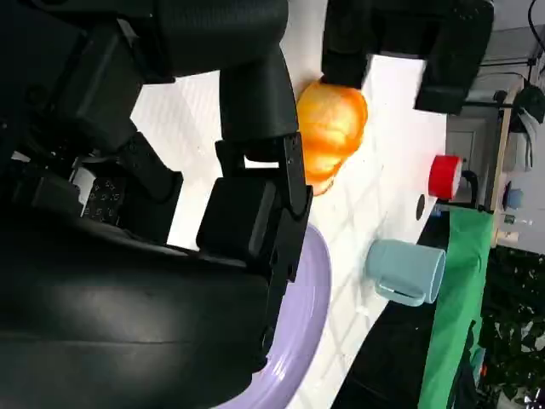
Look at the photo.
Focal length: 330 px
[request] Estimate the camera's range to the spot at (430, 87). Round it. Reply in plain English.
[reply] It's about 0.21 m away.
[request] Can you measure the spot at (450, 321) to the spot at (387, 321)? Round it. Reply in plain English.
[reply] Looks like 0.14 m.
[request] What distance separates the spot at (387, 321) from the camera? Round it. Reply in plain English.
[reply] The depth is 0.82 m.
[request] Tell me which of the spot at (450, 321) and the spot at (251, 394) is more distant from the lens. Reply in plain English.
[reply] The spot at (450, 321).
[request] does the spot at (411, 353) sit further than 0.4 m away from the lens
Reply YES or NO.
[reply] YES
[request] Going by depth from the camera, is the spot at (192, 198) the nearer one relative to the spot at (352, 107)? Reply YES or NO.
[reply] YES
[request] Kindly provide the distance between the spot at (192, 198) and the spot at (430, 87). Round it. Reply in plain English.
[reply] That's roughly 0.17 m.
